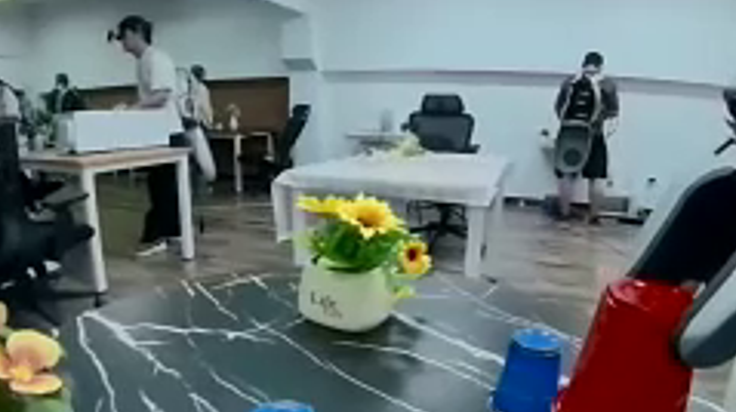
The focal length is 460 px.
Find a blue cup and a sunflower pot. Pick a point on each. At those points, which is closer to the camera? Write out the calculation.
Blue cup: pixel (531, 373), depth ≈ 40.9 cm
Sunflower pot: pixel (340, 299), depth ≈ 58.9 cm
Compare the depths: 40.9 < 58.9
Closer: blue cup
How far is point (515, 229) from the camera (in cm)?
427.5
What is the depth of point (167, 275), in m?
2.78
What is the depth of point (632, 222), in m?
4.62
